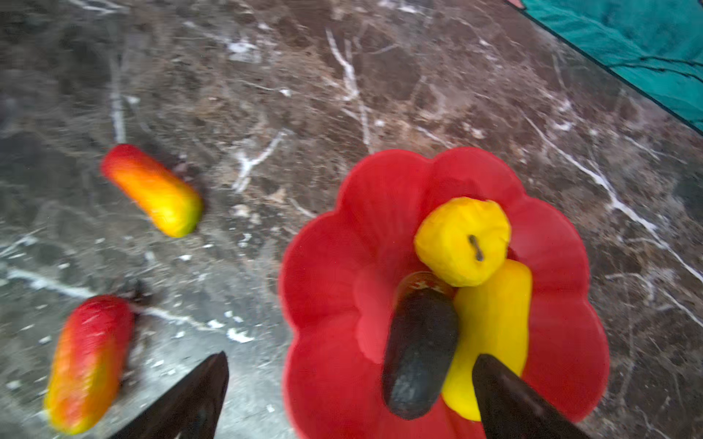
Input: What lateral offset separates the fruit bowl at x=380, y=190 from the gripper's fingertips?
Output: Should be 3.0 cm to the right.
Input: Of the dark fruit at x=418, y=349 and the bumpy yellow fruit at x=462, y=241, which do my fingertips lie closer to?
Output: The dark fruit.
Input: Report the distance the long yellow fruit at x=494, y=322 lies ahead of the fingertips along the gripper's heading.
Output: Looks like 7.1 cm.
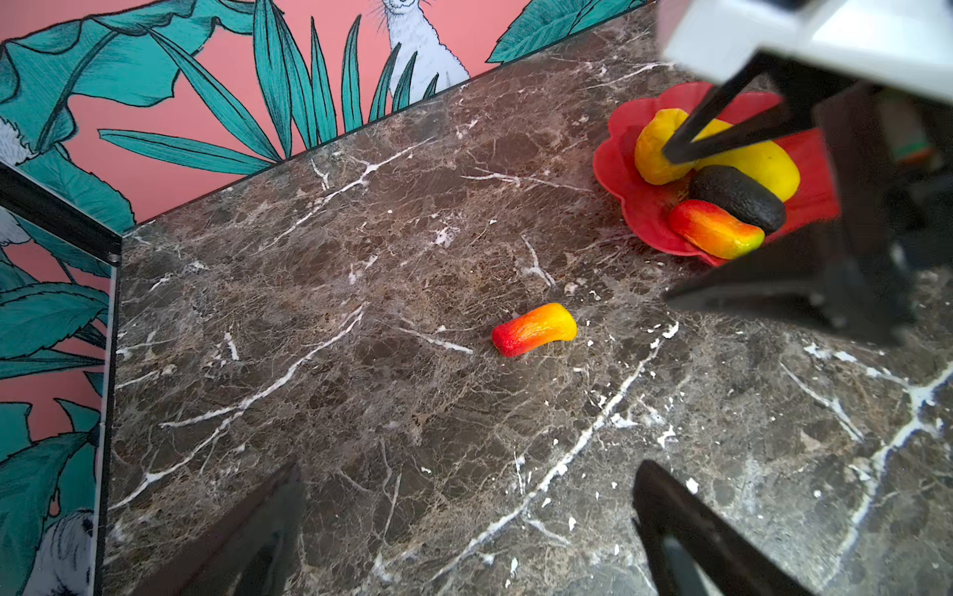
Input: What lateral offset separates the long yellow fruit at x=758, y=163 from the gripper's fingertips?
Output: Should be 29.6 cm to the right.
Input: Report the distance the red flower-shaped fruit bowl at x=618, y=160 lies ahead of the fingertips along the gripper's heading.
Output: Looks like 36.5 cm.
